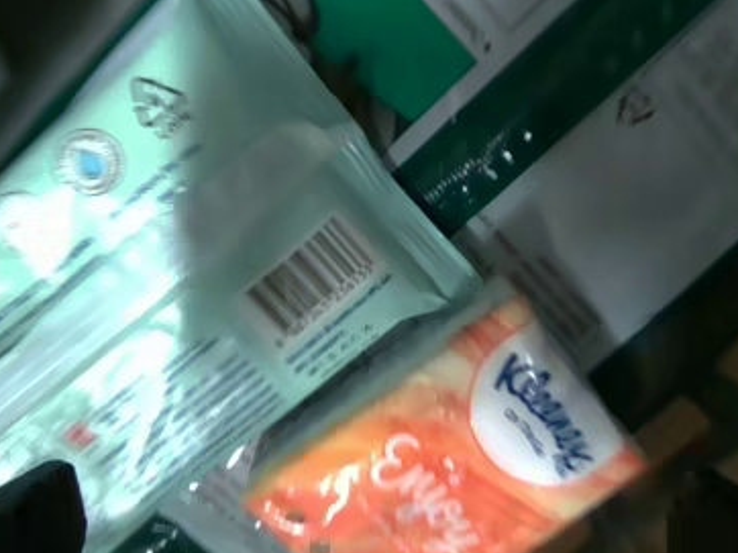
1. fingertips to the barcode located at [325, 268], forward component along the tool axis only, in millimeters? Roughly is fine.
50
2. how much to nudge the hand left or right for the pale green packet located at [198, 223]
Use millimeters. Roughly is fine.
left: 34
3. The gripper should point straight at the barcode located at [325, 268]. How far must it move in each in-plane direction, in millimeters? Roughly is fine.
left: 9, then up: 13
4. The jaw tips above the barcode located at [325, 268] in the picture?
no
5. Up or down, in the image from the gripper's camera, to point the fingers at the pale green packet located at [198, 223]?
up
